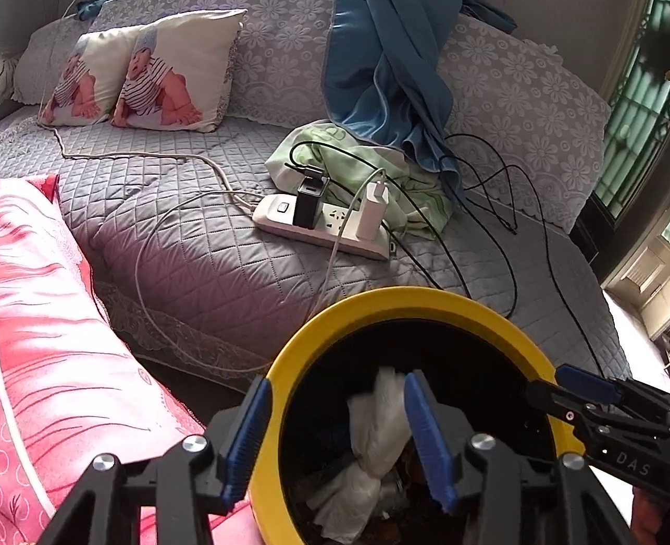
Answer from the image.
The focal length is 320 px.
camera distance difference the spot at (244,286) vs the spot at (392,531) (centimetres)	11.7
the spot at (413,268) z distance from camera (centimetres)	44.8
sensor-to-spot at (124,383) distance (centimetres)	18.7
